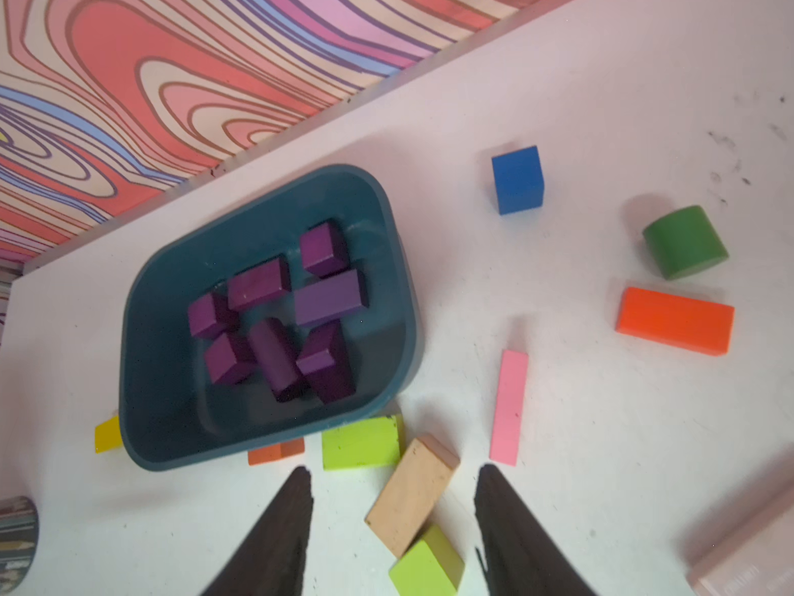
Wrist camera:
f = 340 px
* **the purple bar at (332,298) left/right of gripper:** Left.
* **TCP approach distance the purple brick at (322,243):** 20 cm.
* **the purple brick at (322,243) horizontal side vs hand:** Left.
